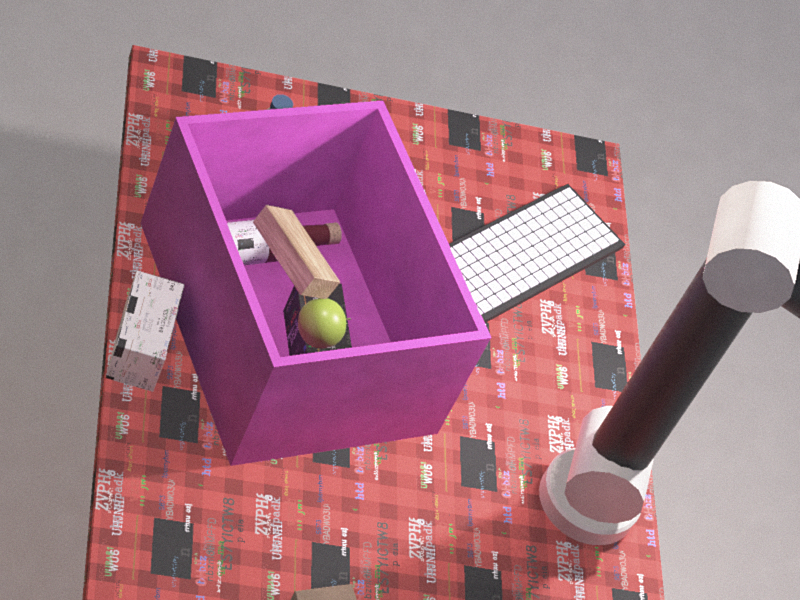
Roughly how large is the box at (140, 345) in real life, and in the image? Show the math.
Real size ≈ 14.5 cm
Endpoints: (130, 384), (159, 278)
Size in pixels = √((159 − 130)² + (384 − 278)²) = 110 px
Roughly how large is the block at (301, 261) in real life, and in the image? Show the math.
Real size ≈ 14.7 cm
Endpoints: (265, 206), (326, 297)
Size in pixels = √((326 − 265)² + (297 − 206)²) = 110 px
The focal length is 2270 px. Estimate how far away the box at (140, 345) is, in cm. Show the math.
Distance = focal length × real size ÷ size in pixels = 2270 × 14.5 ÷ 110 = 299.2 cm
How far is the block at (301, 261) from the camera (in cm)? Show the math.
Distance = focal length × real size ÷ size in pixels = 2270 × 14.7 ÷ 110 = 303.4 cm
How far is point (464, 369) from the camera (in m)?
2.913
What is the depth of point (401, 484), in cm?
296.4
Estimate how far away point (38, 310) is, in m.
3.999
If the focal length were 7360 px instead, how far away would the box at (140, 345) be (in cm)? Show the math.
Distance = focal length × real size ÷ size in pixels = 7360 × 14.5 ÷ 110 = 970.2 cm
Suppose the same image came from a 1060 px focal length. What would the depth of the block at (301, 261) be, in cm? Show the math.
Distance = focal length × real size ÷ size in pixels = 1060 × 14.7 ÷ 110 = 141.7 cm
